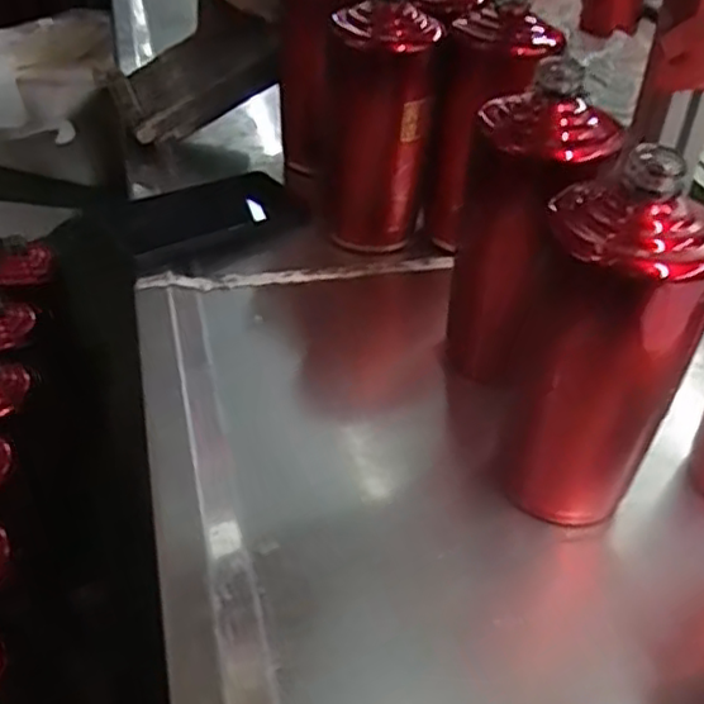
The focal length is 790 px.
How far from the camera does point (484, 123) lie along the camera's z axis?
1.502ft

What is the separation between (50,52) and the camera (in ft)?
5.743

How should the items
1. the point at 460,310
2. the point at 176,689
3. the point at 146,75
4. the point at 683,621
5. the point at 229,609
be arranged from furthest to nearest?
the point at 146,75 → the point at 460,310 → the point at 683,621 → the point at 229,609 → the point at 176,689

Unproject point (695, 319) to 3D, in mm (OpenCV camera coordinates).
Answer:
(155, -15, 354)

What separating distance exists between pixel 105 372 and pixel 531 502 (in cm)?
58.4

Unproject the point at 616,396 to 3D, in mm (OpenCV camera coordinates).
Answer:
(131, 22, 388)

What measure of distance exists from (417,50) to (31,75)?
1459mm

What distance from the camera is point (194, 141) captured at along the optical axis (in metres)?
0.753

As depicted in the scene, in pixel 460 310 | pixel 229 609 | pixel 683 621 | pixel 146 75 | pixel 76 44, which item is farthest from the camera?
pixel 76 44

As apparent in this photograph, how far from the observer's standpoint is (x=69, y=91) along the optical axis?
181.9 centimetres

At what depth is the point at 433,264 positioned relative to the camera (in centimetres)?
64.1

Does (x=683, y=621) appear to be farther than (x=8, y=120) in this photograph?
No

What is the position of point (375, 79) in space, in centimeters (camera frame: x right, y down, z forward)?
(1.7, -19.9, 57.7)

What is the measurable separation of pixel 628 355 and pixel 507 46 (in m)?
0.292

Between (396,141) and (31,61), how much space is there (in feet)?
4.858

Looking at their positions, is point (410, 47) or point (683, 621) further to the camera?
point (410, 47)

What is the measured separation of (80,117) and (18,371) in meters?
1.109

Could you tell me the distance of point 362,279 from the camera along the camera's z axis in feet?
2.037

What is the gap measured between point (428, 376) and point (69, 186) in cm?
163.5

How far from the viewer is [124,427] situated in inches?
35.07

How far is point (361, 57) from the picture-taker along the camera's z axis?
568 millimetres

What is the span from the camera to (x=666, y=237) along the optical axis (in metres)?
0.344

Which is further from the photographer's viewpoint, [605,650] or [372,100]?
[372,100]
